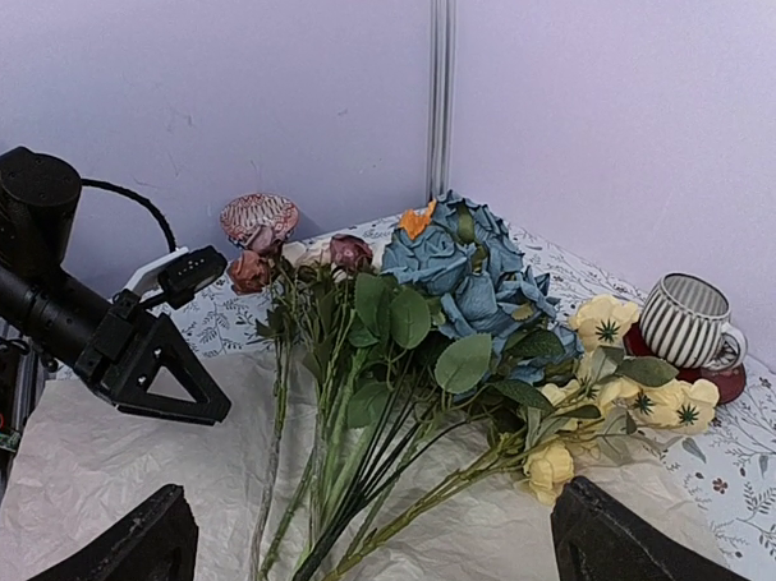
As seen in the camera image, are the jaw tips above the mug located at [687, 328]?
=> no
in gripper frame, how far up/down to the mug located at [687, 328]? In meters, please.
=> down by 0.094 metres
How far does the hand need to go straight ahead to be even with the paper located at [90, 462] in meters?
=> 0.142 metres
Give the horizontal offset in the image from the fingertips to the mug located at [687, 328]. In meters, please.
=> right by 0.309 metres
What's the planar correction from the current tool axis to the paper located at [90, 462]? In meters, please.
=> left by 0.234 metres; down by 0.169 metres
